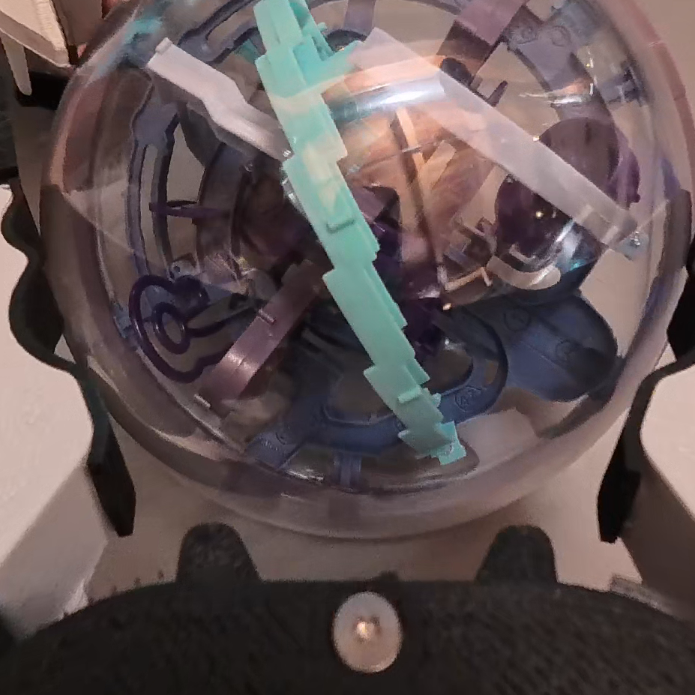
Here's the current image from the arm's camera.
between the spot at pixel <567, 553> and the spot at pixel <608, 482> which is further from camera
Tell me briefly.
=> Looks like the spot at pixel <567, 553>.
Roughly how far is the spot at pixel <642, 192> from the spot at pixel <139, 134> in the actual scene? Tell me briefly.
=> 10 cm or so.
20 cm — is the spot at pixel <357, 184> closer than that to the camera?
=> Yes.
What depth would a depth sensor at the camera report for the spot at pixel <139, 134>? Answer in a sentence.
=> I'd estimate 11 cm.
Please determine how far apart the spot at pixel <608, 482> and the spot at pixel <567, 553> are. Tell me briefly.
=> 14 cm or so.
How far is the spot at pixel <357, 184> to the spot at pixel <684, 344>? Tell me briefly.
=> About 6 cm, straight-line.
